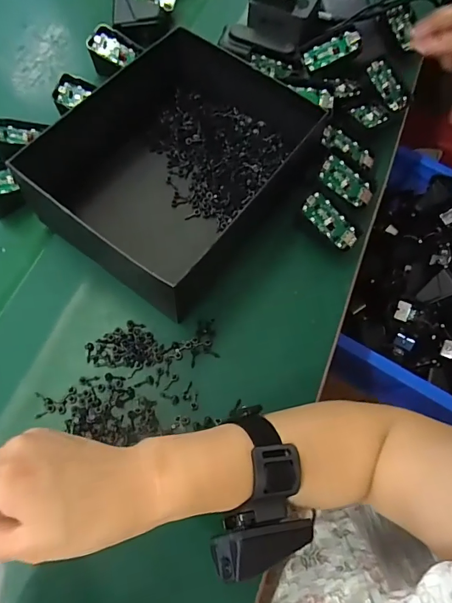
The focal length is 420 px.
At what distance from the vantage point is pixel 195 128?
45.5 centimetres

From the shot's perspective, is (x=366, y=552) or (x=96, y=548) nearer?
(x=96, y=548)

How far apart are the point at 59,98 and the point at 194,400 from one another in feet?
1.136

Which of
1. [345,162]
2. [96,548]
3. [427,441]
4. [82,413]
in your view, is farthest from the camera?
[345,162]

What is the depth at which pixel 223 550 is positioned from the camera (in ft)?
0.868

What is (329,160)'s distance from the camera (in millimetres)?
431

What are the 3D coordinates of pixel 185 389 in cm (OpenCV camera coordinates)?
(-3.6, 7.8, 37.2)

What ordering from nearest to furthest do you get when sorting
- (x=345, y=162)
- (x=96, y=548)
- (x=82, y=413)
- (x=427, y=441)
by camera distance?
(x=96, y=548), (x=427, y=441), (x=82, y=413), (x=345, y=162)

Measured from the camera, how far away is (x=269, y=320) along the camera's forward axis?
15.79 inches

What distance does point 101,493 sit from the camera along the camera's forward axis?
0.225 m

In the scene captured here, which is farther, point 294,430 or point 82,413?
point 82,413

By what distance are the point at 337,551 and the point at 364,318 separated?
35.6cm

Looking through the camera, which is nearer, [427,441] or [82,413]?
[427,441]

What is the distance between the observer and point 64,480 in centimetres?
21.8

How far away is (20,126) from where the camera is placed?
443mm

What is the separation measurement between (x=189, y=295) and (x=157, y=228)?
83mm

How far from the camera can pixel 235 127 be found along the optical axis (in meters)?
0.444

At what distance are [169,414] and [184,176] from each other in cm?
24.6

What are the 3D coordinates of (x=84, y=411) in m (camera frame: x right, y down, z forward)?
(-0.121, 0.094, 0.356)

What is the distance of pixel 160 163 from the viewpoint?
44.9 cm

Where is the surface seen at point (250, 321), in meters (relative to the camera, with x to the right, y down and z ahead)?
(0.023, 0.019, 0.400)

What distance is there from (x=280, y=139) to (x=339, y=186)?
0.260ft

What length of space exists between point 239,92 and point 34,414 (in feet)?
1.223
